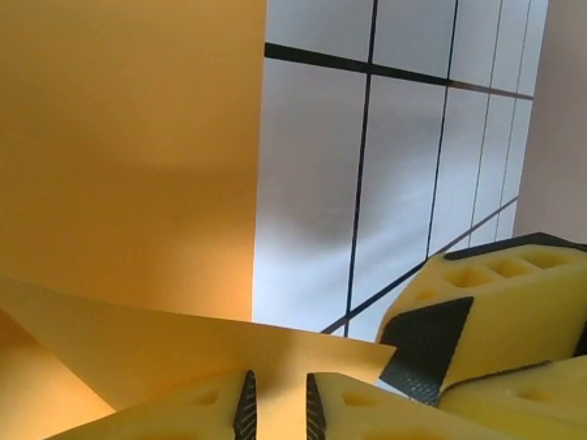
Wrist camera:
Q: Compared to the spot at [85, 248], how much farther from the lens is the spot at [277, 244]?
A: Roughly 61 millimetres
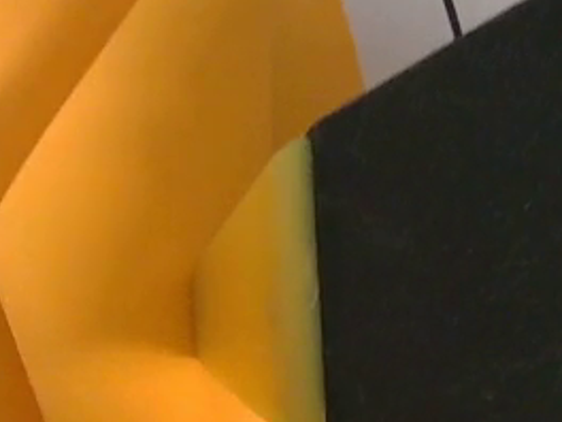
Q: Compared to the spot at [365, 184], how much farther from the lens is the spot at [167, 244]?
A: Roughly 52 millimetres
